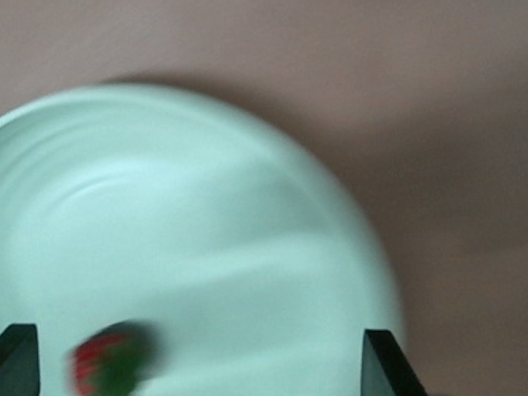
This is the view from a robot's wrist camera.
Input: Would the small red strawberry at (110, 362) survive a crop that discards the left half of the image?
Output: no
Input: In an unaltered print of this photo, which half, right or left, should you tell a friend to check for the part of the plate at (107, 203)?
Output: left
